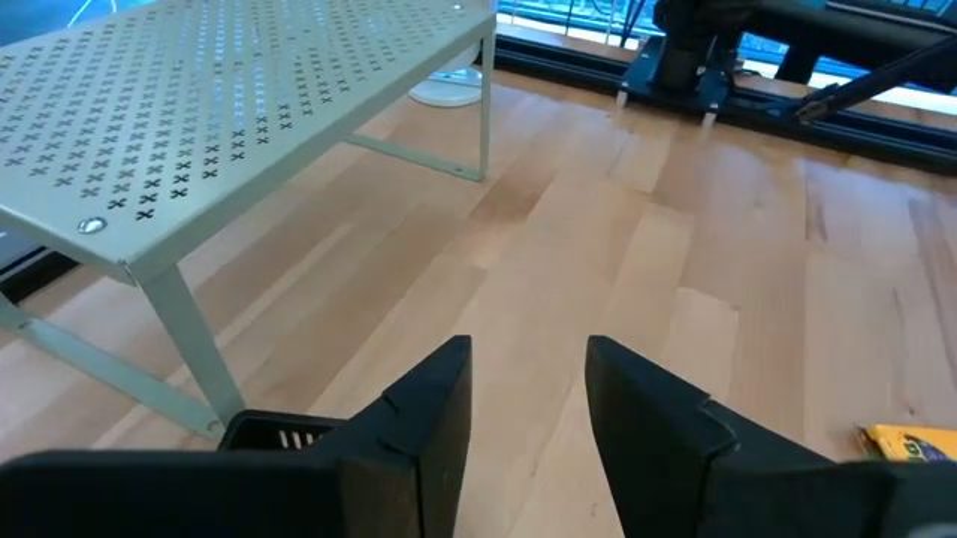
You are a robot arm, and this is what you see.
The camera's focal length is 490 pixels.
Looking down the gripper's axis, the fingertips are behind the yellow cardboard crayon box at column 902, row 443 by 13.8cm.
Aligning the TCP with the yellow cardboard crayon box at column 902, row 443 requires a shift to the right.
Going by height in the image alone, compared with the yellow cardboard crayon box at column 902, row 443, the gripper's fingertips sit higher.
